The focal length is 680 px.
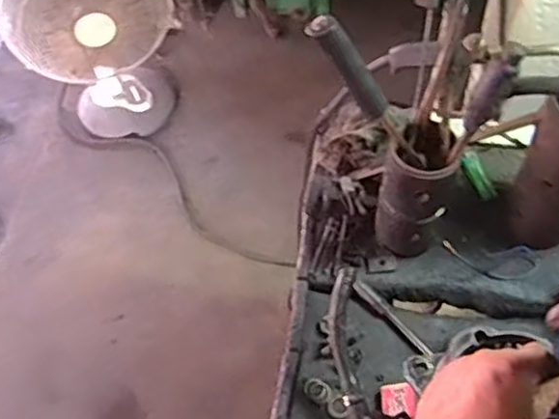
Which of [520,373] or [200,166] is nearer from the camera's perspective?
[520,373]

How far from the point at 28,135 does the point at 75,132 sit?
1.301ft

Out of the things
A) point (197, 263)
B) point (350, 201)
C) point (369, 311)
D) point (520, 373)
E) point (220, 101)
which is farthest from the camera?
point (220, 101)

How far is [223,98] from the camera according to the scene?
2319 mm

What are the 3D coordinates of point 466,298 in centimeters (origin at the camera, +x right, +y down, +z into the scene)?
(23.4, 11.1, 83.8)

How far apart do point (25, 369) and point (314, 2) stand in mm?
1396

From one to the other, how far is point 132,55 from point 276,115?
0.51 meters

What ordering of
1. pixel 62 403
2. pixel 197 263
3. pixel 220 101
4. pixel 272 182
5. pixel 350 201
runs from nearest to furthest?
pixel 350 201
pixel 62 403
pixel 197 263
pixel 272 182
pixel 220 101

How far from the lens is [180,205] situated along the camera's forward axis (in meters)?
2.00

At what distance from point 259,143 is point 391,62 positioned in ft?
4.64

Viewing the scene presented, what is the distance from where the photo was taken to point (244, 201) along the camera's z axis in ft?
6.70

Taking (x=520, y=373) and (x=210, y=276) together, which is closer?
(x=520, y=373)

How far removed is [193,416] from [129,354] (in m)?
0.22

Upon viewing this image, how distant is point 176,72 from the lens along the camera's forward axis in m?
2.35

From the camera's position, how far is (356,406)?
70.9 cm

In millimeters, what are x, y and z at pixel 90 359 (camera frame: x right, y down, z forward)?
(-455, 364, 1715)

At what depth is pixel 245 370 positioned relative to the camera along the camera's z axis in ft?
5.50

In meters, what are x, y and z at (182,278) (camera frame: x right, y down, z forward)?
(-0.247, 0.179, 1.810)

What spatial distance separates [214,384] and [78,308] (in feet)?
1.36

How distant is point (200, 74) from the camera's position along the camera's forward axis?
7.707 ft

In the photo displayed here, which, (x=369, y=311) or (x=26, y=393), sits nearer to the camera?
(x=369, y=311)

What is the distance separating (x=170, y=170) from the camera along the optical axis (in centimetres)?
210.5

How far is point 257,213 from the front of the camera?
6.615 feet
